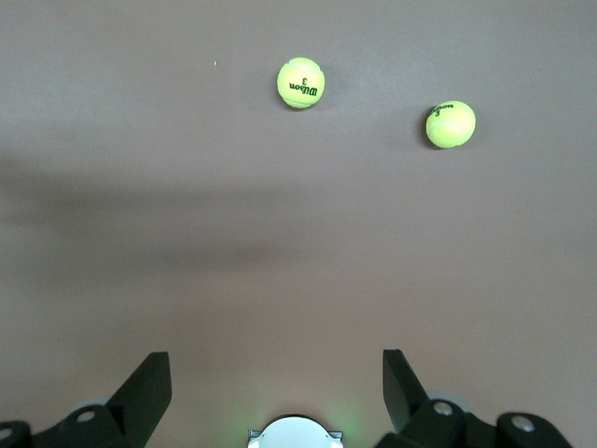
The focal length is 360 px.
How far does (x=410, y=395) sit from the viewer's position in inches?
4.52

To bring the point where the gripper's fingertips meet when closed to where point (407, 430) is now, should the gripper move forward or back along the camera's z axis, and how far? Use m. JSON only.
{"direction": "back", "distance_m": 0.068}

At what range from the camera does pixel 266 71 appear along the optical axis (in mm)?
550

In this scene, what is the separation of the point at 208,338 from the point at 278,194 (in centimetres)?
30.1

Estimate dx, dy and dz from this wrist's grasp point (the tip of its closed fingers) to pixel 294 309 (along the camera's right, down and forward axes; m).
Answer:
(-0.001, 0.091, 0.483)

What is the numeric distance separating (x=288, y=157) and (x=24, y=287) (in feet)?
1.755

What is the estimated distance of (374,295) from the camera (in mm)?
636

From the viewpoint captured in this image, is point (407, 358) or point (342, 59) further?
point (407, 358)

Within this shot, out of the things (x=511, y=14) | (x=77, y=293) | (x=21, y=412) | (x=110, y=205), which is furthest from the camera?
(x=21, y=412)

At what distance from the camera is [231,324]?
658 millimetres

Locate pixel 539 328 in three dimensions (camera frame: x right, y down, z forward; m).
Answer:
(0.430, 0.185, 0.644)

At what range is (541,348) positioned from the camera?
654mm

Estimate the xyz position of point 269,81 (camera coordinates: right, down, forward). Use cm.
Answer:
(-4.9, -22.1, 55.4)

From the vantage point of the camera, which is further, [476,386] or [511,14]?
[476,386]

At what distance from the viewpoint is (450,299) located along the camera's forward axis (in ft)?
2.083

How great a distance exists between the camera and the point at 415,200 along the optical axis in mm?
593

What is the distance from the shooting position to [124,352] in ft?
2.230

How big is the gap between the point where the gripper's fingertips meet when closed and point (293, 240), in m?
0.453

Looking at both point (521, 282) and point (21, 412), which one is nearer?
point (521, 282)

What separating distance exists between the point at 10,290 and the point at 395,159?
72.1 cm

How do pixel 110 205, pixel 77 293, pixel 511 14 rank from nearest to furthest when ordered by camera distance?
pixel 511 14 → pixel 110 205 → pixel 77 293

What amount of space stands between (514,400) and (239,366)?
530 mm

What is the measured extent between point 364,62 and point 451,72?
0.134 meters

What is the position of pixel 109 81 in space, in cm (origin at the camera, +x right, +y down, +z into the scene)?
(-29.8, -22.4, 55.8)

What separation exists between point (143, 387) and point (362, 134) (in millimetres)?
513

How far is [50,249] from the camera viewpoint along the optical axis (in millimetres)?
630

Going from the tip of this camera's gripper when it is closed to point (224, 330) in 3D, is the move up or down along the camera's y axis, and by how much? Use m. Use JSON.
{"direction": "down", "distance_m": 0.134}
